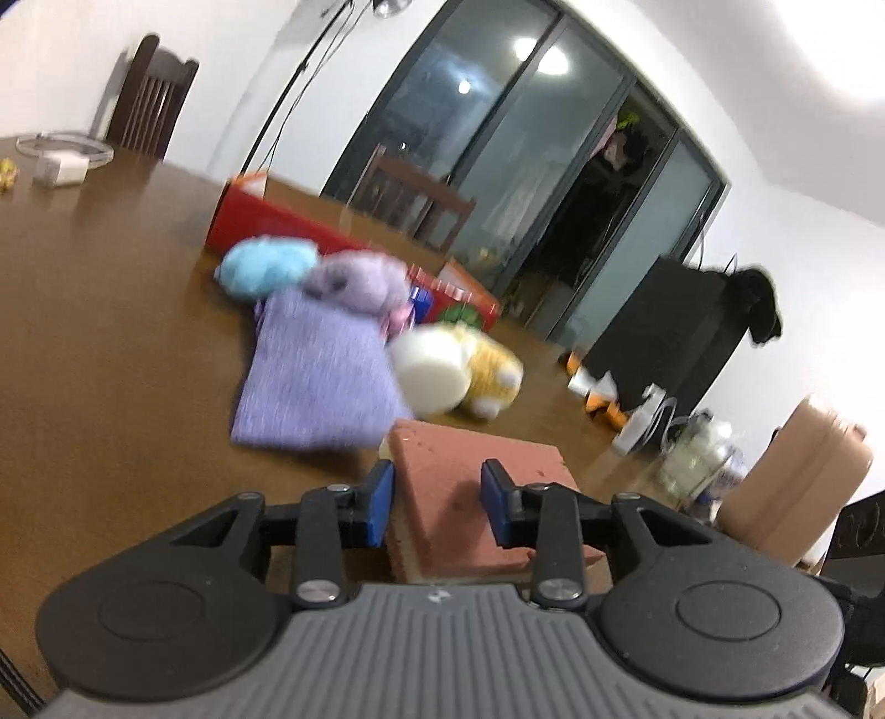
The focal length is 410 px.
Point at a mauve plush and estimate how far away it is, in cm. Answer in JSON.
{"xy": [360, 280], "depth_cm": 27.5}
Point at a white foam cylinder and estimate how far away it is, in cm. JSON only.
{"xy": [429, 371], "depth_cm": 27.3}
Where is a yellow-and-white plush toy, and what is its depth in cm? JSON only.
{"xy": [490, 374], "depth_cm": 34.5}
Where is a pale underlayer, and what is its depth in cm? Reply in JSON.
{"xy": [399, 557], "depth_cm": 13.4}
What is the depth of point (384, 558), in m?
0.171
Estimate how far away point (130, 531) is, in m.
0.109
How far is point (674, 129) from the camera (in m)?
2.139
